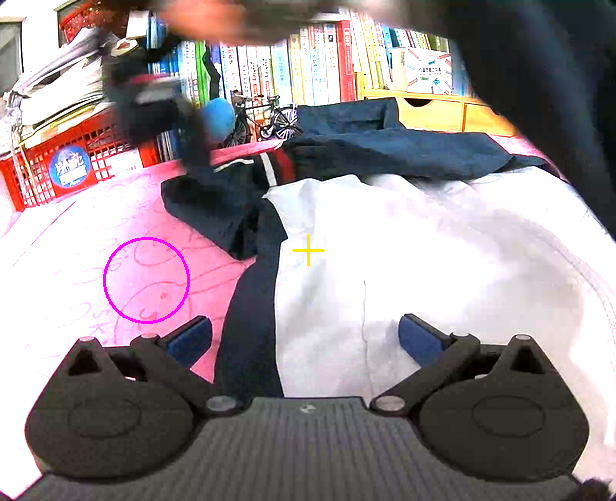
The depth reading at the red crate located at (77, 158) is 0.363 m.
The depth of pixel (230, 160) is 0.379 m.
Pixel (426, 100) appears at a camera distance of 0.485 m.
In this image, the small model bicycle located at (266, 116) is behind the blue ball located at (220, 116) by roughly 0.070 m.
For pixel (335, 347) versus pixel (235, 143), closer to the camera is pixel (335, 347).
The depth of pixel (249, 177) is 0.306 m.
